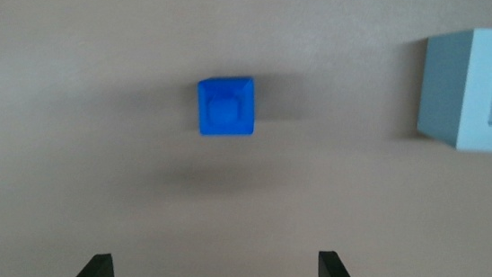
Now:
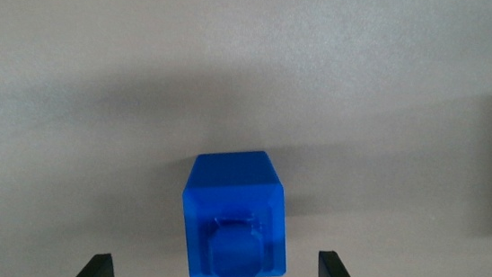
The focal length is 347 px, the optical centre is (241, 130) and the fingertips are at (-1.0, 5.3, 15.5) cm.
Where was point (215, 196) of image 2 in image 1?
[213, 83]
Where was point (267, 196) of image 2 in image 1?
[243, 85]
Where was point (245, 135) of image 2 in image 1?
[238, 62]
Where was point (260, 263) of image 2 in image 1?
[238, 122]
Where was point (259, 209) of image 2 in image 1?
[238, 92]
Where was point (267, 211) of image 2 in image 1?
[243, 94]
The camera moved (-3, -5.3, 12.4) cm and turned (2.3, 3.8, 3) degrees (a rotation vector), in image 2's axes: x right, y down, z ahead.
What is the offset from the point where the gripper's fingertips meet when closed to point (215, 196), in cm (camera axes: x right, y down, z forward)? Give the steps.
In image 1: (213, 83)
Lens distortion: small
With the camera's turn undone = (213, 83) rotated by (-2.3, -3.8, -3) degrees = (188, 99)
Shift in y = 99 - 196 = -97 px
Pixels from centre = 99 - 130 = -31 px
Depth = (focal length * move down - pixels from centre * move ahead) / shift = (347 * (-5.3) - (-31) * 12.4) / (-97) = (-1839.1 - (-384.4)) / (-97) = -1454.7 / (-97) = 15.0 cm
Right of the camera = (x - centre x) * depth / focal length = (215 - 241) * 15.0 / 347 = -1.1 cm
Down from the camera = (y - centre y) * depth / focal length = (196 - 130) * 15.0 / 347 = 2.9 cm
Offset = (right, down, depth) - fingertips = (-1.1, 2.9, 15.0) - (-1.0, 5.3, 15.5) = (-0.1, -2.4, -0.5) cm
Between the fingers? no
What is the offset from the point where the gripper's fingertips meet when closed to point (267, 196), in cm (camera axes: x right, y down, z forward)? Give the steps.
In image 1: (243, 85)
Lens distortion: small
With the camera's turn undone = (243, 85) rotated by (-2.3, -3.8, -3) degrees = (218, 100)
Shift in y = 100 - 196 = -96 px
Pixels from centre = 100 - 130 = -30 px
Depth = (focal length * move down - pixels from centre * move ahead) / shift = (347 * (-5.3) - (-30) * 12.4) / (-96) = (-1839.1 - (-372)) / (-96) = -1467.1 / (-96) = 15.3 cm
Right of the camera = (x - centre x) * depth / focal length = (267 - 241) * 15.3 / 347 = 1.1 cm
Down from the camera = (y - centre y) * depth / focal length = (196 - 130) * 15.3 / 347 = 2.9 cm
Offset = (right, down, depth) - fingertips = (1.1, 2.9, 15.3) - (-1.0, 5.3, 15.5) = (2.1, -2.4, -0.2) cm
Between the fingers? no
